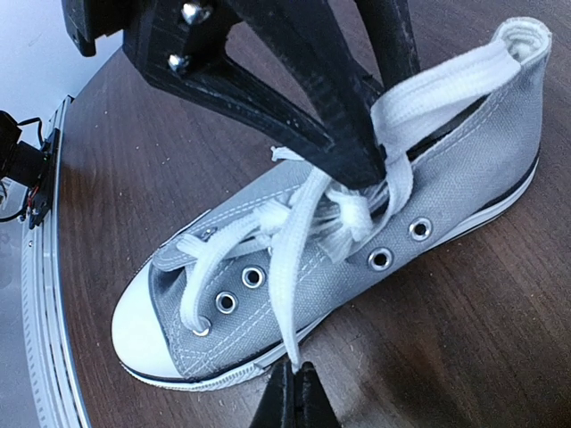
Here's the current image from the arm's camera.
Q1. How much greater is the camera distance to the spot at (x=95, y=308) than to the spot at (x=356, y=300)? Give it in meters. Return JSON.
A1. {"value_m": 0.081}

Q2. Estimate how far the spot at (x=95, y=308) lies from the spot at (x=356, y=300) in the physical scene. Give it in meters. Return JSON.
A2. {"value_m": 0.223}

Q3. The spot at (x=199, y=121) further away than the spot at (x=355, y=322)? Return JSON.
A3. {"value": true}

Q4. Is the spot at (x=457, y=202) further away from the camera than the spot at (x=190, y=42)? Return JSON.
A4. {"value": true}

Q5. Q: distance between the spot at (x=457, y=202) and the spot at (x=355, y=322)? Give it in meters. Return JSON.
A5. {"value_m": 0.074}

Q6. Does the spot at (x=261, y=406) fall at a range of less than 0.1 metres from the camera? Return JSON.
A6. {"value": true}

